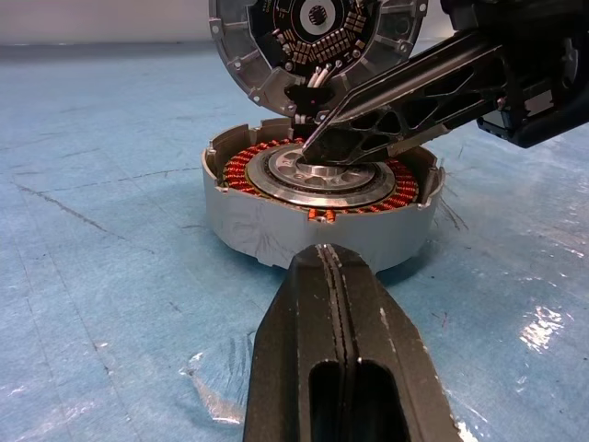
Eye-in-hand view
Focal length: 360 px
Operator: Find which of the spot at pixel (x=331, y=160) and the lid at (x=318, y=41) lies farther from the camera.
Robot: The lid at (x=318, y=41)
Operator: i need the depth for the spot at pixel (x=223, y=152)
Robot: 6.0 inches
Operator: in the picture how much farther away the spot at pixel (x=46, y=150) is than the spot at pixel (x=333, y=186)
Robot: 3.2 inches
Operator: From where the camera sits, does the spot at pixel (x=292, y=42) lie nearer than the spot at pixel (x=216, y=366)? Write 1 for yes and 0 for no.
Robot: 0
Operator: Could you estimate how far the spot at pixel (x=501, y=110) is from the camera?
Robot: 4.9 inches
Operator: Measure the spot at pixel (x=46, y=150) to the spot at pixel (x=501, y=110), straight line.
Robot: 9.4 inches
